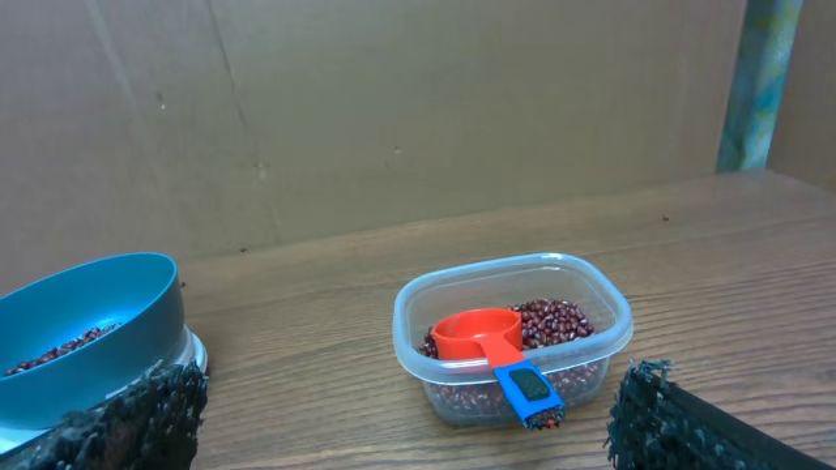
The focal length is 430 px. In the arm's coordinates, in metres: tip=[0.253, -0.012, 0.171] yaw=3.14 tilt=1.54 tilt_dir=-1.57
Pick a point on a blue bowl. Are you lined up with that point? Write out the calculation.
Blue bowl: pixel (120, 289)
Where the gripper would land if it went straight down: below the image
Offset right in the image ~ -0.308 m
Offset up in the image ~ 0.271 m
Image right, in the arm's axes = (cos(yaw), sin(yaw)) = (cos(3.14), sin(3.14)) = (-1.000, 0.002)
Image up, in the arm's axes = (-sin(yaw), cos(yaw)) = (-0.002, -1.000)
Move = offset right * image right + offset up * image up = -0.308 * (-1.000, 0.002) + 0.271 * (-0.002, -1.000) = (0.307, -0.272) m
Goal = tip + move = (0.253, -0.012) + (0.307, -0.272) = (0.560, -0.284) m
Length of the move = sqrt(0.307**2 + (-0.272)**2) = 0.410 m
Lined up (within 0.02 m)? 0.410 >= 0.02, so no
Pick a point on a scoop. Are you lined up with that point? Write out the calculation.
Scoop: pixel (463, 328)
Where the gripper would land if it went straight down: below the image
Offset right in the image ~ 0.016 m
Offset up in the image ~ 0.198 m
Image right, in the arm's axes = (cos(yaw), sin(yaw)) = (cos(3.14), sin(3.14)) = (-1.000, 0.002)
Image up, in the arm's axes = (-sin(yaw), cos(yaw)) = (-0.002, -1.000)
Move = offset right * image right + offset up * image up = 0.016 * (-1.000, 0.002) + 0.198 * (-0.002, -1.000) = (-0.016, -0.198) m
Goal = tip + move = (0.253, -0.012) + (-0.016, -0.198) = (0.237, -0.210) m
Length of the move = sqrt((-0.016)**2 + (-0.198)**2) = 0.199 m
Lined up (within 0.02 m)? 0.199 >= 0.02, so no
